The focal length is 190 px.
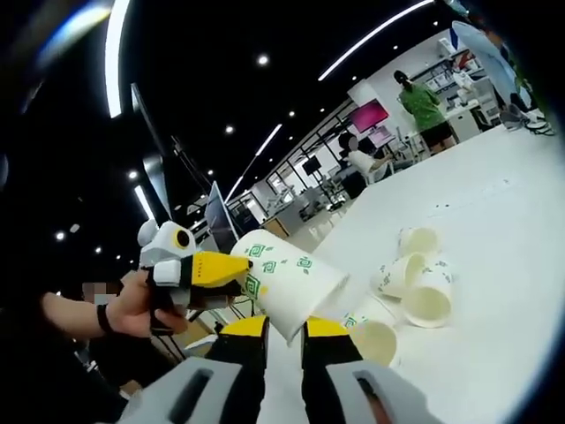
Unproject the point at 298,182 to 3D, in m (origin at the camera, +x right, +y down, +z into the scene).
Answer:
(0.429, -1.244, 5.085)

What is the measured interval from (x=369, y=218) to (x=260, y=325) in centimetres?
65.2

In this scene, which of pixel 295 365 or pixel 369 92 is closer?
pixel 295 365

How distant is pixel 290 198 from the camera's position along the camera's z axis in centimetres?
503.3

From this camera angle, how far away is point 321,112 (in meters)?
4.23

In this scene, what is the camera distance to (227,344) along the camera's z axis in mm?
70

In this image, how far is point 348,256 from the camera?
1.663ft

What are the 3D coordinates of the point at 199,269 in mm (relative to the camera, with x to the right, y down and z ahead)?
(-66, 34, 134)

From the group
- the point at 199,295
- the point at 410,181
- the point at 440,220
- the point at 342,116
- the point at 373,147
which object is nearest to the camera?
the point at 199,295

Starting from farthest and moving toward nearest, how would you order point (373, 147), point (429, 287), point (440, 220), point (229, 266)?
point (373, 147), point (440, 220), point (429, 287), point (229, 266)

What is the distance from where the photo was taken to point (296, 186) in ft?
16.77

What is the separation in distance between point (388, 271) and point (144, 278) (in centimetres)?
33.8

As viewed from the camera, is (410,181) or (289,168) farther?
(289,168)

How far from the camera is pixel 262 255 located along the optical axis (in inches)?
5.35

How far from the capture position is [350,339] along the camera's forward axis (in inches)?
2.96

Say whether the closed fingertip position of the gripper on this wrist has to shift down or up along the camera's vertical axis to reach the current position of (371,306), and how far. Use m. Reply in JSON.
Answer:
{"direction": "down", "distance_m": 0.047}

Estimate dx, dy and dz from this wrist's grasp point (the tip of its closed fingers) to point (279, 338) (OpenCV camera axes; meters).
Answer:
(-0.020, 0.191, 0.229)

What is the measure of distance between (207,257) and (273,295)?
0.198 feet

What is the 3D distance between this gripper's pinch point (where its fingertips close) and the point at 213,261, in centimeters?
7.2

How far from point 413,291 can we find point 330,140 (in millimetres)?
5235

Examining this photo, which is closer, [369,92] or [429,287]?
[429,287]

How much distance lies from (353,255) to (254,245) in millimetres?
417

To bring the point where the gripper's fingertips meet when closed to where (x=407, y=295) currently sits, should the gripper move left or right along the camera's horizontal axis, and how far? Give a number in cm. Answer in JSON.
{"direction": "right", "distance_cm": 14.6}

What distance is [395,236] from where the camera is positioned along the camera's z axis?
1.375ft

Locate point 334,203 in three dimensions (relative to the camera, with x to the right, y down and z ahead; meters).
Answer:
(1.195, -0.549, 4.251)

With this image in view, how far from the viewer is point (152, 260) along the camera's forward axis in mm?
183

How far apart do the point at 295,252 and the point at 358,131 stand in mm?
2798
